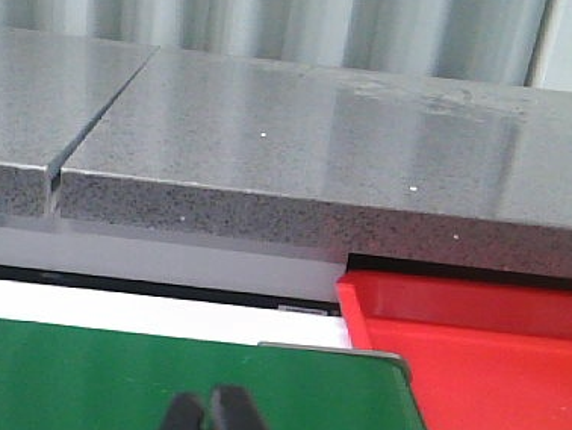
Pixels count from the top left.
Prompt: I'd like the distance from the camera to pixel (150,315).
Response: 20.9 in

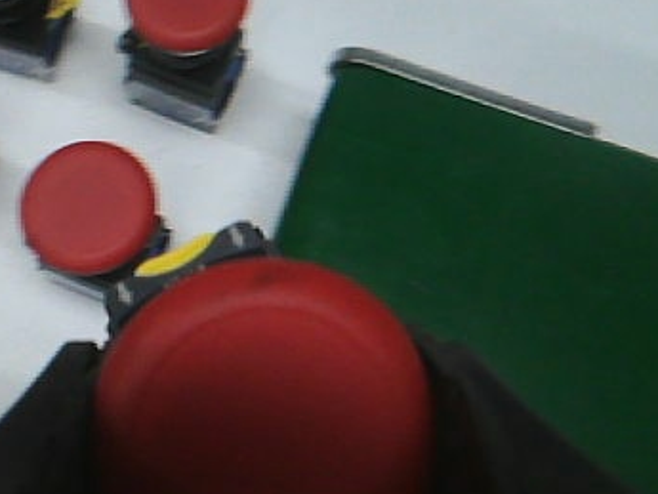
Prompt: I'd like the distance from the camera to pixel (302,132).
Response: 13.6 in

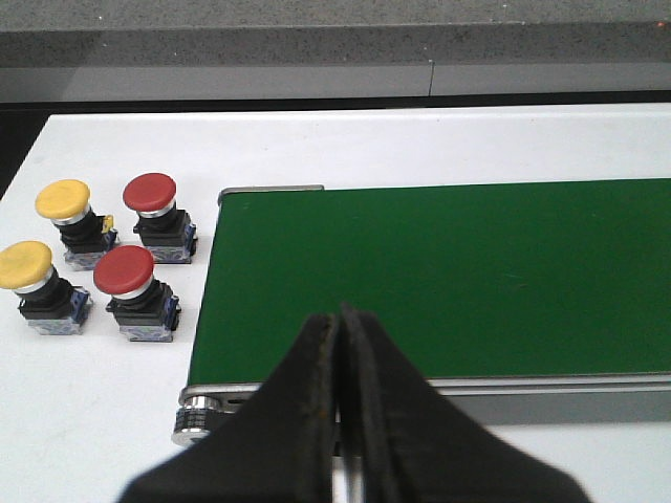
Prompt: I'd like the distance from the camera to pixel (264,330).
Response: 12.1 in

